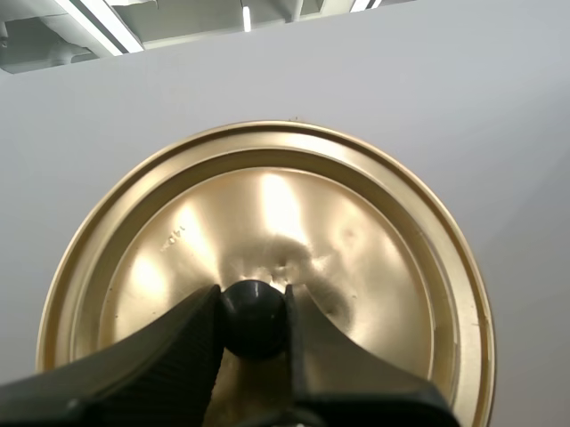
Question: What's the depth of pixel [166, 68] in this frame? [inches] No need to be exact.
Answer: Close to 20in.

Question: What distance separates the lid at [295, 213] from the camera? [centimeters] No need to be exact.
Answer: 15cm, roughly.

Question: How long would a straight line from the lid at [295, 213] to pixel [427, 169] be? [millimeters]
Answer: Roughly 454mm.

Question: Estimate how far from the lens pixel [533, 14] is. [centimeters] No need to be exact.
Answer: Estimated at 54cm.

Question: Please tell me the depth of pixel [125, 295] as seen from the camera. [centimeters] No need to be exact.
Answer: About 14cm from the camera.

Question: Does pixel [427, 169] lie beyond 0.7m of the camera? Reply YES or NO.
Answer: NO

